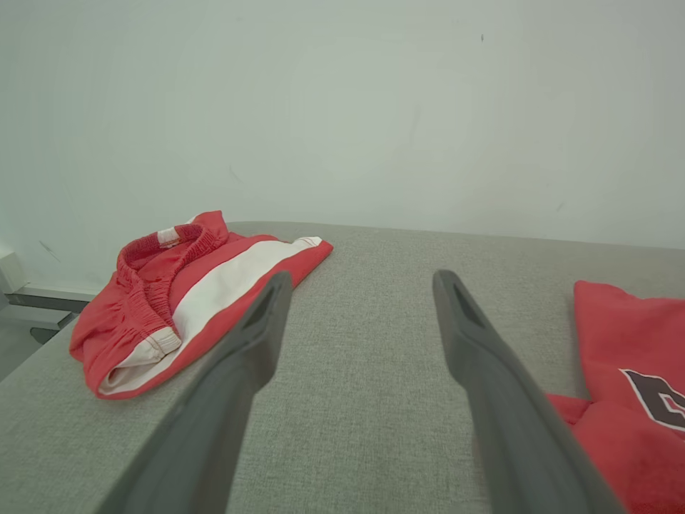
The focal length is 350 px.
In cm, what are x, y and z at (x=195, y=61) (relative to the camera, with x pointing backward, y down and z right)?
(-55.8, -31.3, -23.4)

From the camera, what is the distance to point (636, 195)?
1.796 feet

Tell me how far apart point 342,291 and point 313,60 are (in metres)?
0.401

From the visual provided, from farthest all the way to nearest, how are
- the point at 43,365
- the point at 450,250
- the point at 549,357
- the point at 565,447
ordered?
the point at 450,250 → the point at 43,365 → the point at 549,357 → the point at 565,447

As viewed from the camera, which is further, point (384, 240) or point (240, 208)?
point (240, 208)

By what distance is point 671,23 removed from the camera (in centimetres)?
44.5

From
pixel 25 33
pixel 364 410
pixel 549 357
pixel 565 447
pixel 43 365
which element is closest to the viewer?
pixel 565 447

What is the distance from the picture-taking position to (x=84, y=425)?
0.698 ft

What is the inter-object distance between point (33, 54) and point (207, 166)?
34.4 cm

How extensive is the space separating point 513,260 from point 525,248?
47 mm

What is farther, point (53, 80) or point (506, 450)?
point (53, 80)

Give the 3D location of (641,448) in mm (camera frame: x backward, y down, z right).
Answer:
(-140, 87, 137)

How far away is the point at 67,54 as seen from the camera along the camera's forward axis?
0.578m

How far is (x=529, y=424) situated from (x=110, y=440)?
0.241 metres

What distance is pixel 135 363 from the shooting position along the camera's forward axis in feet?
0.740

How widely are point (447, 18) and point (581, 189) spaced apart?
34.9cm

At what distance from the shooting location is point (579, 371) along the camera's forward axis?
23.1cm

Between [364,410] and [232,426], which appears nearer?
[232,426]

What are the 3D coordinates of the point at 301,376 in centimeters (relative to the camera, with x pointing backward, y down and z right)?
(-23.7, 8.4, -2.8)

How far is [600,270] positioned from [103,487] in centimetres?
46.6

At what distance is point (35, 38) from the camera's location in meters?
0.574

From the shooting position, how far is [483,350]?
74 mm

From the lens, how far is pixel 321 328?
27.7 centimetres
